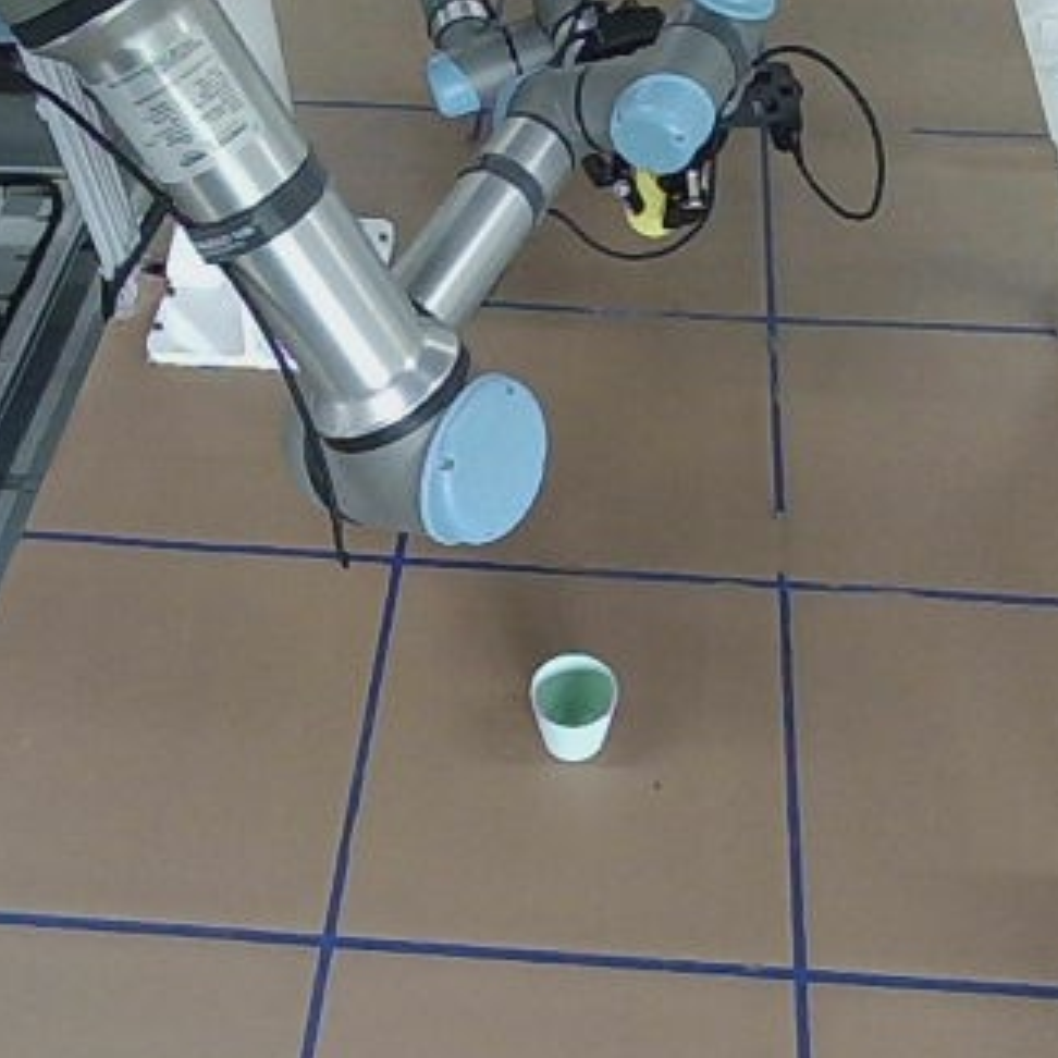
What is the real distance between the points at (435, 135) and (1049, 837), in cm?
120.3
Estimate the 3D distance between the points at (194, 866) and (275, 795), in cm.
9.3
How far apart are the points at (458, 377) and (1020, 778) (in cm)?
66.2
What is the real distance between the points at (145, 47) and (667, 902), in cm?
75.4
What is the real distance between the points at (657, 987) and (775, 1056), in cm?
10.7
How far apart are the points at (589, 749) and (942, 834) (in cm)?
32.5
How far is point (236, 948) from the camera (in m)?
1.02
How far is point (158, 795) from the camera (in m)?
1.10
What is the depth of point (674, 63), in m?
0.97
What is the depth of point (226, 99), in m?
0.65
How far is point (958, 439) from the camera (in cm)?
135.4
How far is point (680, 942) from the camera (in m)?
1.02
